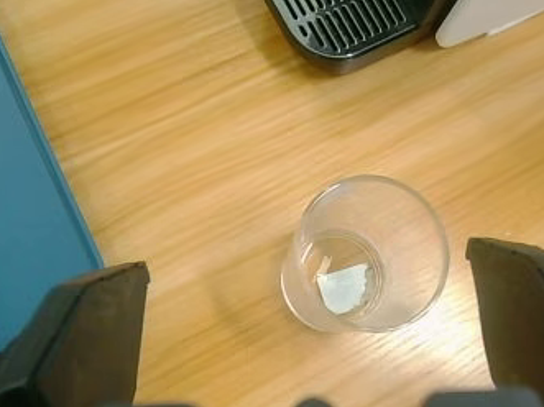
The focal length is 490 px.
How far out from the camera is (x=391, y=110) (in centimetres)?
33.1

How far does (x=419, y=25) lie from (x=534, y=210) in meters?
0.140

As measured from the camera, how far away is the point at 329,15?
1.036ft

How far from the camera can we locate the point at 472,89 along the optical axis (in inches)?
13.50

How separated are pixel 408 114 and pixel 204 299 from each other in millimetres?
179

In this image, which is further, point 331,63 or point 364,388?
point 331,63

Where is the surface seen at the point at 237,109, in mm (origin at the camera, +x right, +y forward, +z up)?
(-21, 318, 56)

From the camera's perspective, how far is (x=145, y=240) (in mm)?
287

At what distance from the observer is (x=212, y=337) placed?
0.275 meters

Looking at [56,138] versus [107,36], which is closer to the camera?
[56,138]

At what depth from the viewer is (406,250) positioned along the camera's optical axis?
276mm

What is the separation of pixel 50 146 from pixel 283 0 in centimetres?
15.8

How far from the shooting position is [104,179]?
29.5 cm

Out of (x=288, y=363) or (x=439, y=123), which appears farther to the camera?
(x=439, y=123)

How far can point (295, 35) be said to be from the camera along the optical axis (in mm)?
311

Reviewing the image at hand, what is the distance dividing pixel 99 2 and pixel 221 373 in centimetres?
23.3

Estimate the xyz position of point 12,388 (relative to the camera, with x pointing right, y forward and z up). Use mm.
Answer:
(-38, 70, -27)

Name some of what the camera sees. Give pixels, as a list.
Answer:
- small clear glass tumbler (364, 255)
